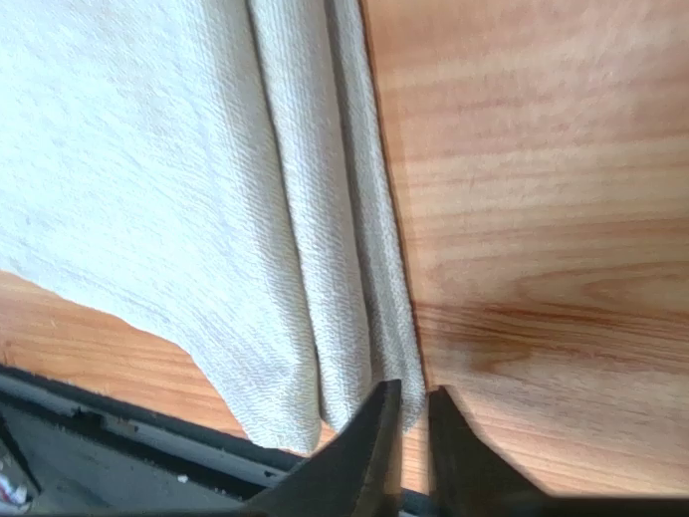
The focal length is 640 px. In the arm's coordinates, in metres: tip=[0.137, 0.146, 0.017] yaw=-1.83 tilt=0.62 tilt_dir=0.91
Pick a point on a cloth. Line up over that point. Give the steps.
Cloth: at (114, 112)
Where the gripper would land: (436, 366)
Gap right in the image ≈ -0.098 m
Gap up in the image ≈ 0.046 m
Image right, in the arm's axes = (cos(yaw), sin(yaw)) = (cos(-1.83), sin(-1.83)) = (-0.256, -0.967)
Image up, in the arm's axes = (-sin(yaw), cos(yaw)) = (0.967, -0.256)
Move = gap right × image right + gap up × image up = -0.098 × (-0.256, -0.967) + 0.046 × (0.967, -0.256) = (0.070, 0.083) m
New position = tip + move = (0.137, 0.146) + (0.070, 0.083) = (0.207, 0.229) m
Distance to move = √(0.070² + 0.083²) = 0.109 m
Lined up before moving (within 0.02 m)? 0.109 ≥ 0.02, so no
